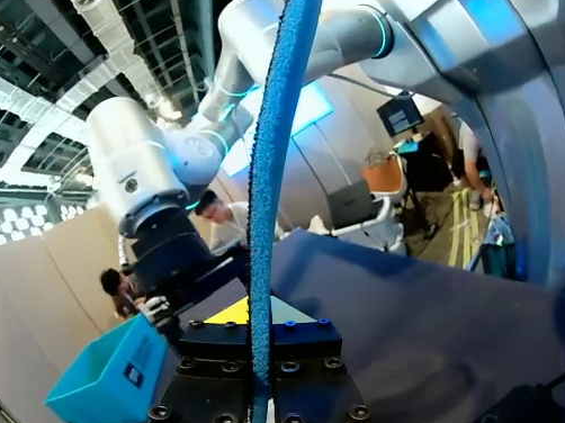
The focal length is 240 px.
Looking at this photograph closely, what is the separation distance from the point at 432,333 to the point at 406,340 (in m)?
0.038

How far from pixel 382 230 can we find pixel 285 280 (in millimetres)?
1009

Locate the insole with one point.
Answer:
[270, 156]

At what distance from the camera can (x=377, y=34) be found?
33.2 centimetres

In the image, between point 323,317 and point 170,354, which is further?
point 170,354

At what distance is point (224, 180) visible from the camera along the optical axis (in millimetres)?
2162

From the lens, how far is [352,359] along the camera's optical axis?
0.288 m

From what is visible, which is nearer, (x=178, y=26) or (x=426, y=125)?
(x=426, y=125)

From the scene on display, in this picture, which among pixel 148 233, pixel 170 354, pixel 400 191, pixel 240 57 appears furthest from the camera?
pixel 400 191

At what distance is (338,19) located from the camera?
1.005 feet

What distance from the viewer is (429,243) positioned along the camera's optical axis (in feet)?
5.072

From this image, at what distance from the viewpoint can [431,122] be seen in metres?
2.121

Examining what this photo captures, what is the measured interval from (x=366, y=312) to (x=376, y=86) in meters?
2.801

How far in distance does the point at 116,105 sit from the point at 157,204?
0.158 metres

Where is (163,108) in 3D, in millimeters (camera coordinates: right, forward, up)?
(-3056, 5243, 2704)

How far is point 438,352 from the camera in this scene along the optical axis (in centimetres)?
20.8

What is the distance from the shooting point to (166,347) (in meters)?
0.604

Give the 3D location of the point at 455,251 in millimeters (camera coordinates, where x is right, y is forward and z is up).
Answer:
(1163, 1272, -269)
